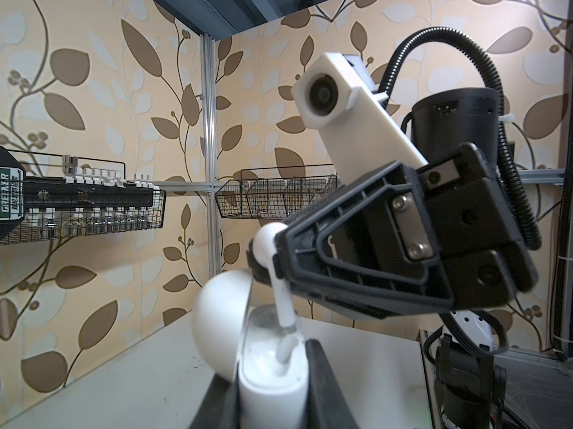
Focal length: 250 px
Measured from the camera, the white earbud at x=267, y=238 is 8.7 cm away.
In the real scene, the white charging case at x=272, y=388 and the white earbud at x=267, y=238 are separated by 4.0 cm, point to point.
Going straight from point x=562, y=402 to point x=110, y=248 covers 102.1 cm.
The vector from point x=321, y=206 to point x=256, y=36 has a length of 99.5 cm.
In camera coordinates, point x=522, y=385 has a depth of 54.6 cm.
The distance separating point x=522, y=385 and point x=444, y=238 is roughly 67.2 cm.
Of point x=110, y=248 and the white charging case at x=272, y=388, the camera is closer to the white charging case at x=272, y=388.
